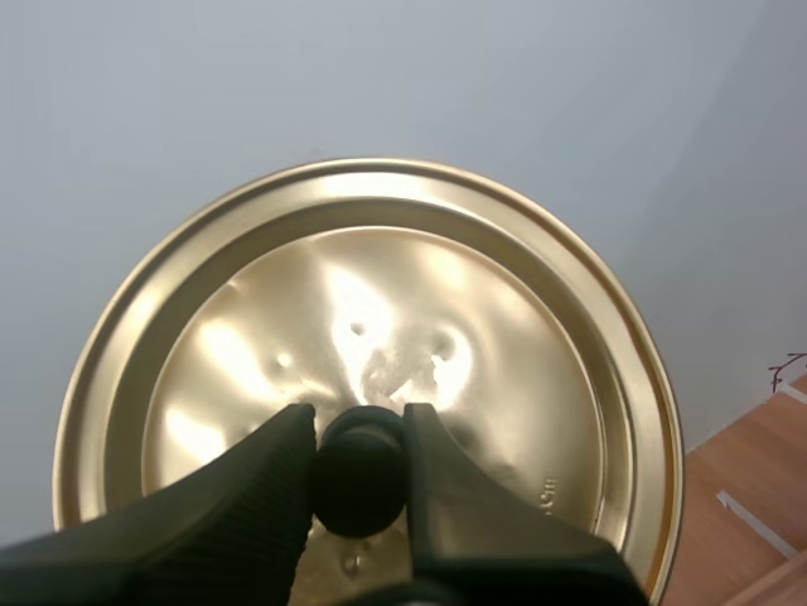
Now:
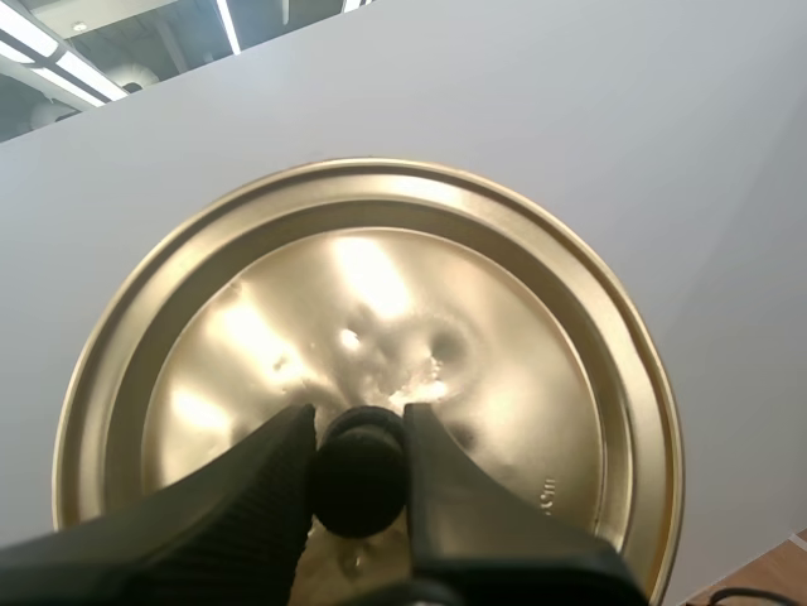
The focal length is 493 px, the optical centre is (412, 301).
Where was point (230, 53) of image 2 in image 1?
out of view
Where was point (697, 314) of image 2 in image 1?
[718, 133]
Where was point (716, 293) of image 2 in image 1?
[744, 102]
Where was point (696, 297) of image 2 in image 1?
[719, 109]
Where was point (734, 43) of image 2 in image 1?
out of view
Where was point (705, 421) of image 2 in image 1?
[713, 270]
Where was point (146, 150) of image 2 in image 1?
out of view
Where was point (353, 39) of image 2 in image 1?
out of view
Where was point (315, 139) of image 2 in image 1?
out of view
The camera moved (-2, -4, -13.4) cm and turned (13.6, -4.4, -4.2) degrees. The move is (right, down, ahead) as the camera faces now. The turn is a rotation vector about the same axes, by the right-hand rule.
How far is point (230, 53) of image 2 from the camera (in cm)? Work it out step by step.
Match in image 1: out of view, so can't triangulate
Estimated depth ≈ 41.9 cm
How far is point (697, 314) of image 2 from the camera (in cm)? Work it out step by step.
Match in image 1: (718, 133)
Lens distortion: small
Corrected for the turn = (718, 133) rotated by (-13.6, 4.4, 4.2) degrees = (765, 275)
Disparity in x = 765 − 697 = 68 px
Pixels from centre = 765 − 412 = 353 px
Depth = (focal length × move right − pixels from centre × move ahead) ÷ disparity = (493 × (-2) − 353 × (-13.4)) ÷ 68 = (-986 − (-4730.2)) ÷ 68 = 3744.2 ÷ 68 = 55.1 cm
